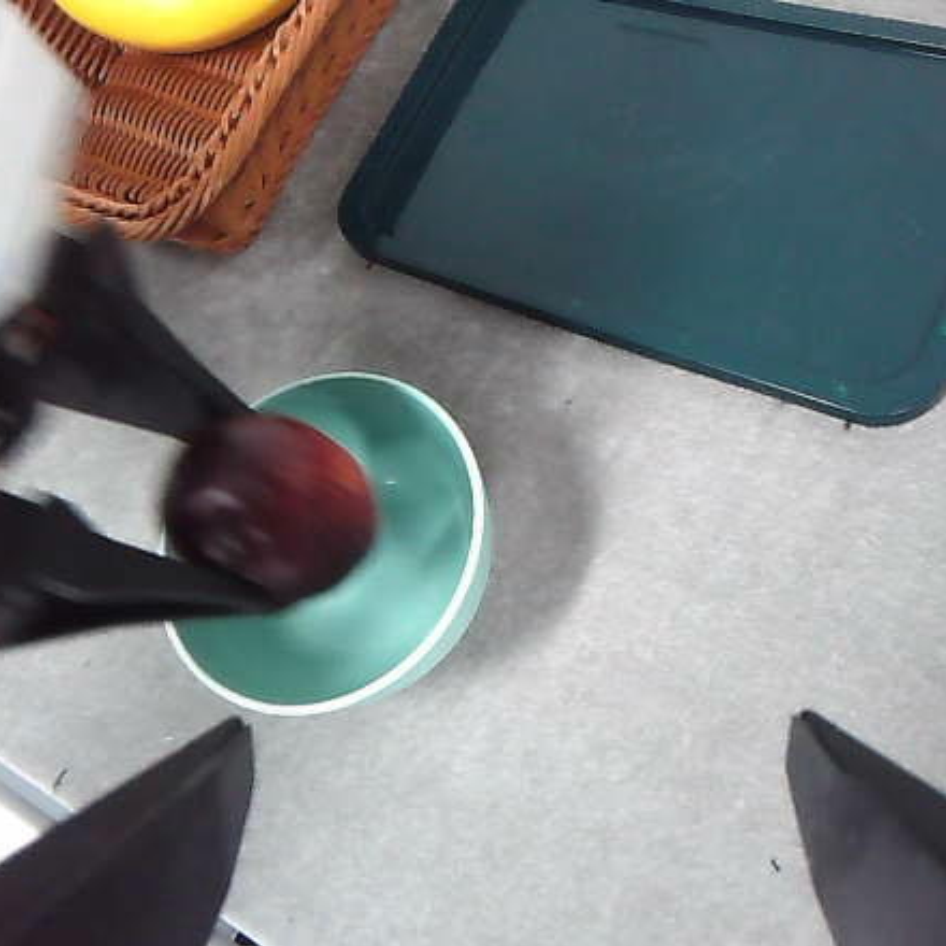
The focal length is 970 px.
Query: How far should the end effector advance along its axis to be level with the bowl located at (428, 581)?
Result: 22.5 cm
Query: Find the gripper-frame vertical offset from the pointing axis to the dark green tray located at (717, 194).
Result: up 5.1 cm
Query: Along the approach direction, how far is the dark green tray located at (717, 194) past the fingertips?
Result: 30.1 cm
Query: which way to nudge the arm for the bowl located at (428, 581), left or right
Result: left
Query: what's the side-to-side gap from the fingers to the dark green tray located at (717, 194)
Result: right 7.8 cm
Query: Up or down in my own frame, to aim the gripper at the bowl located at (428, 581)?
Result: down
